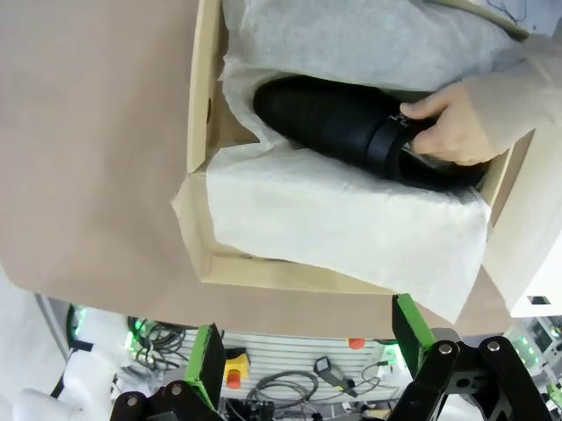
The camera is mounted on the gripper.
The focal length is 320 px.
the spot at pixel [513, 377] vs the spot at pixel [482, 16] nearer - the spot at pixel [513, 377]
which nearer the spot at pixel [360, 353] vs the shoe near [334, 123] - the shoe near [334, 123]
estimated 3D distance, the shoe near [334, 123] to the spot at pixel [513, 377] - 257 millimetres
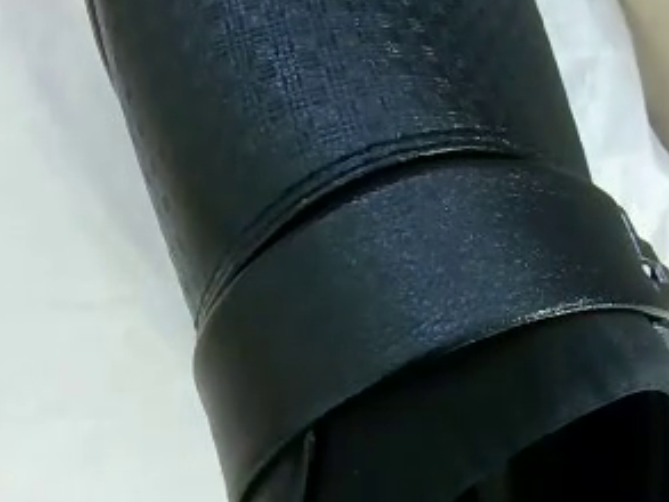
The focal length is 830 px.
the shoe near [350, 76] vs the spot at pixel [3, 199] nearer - the shoe near [350, 76]
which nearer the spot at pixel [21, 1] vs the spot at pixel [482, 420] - the spot at pixel [482, 420]
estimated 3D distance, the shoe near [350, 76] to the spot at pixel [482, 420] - 45 millimetres
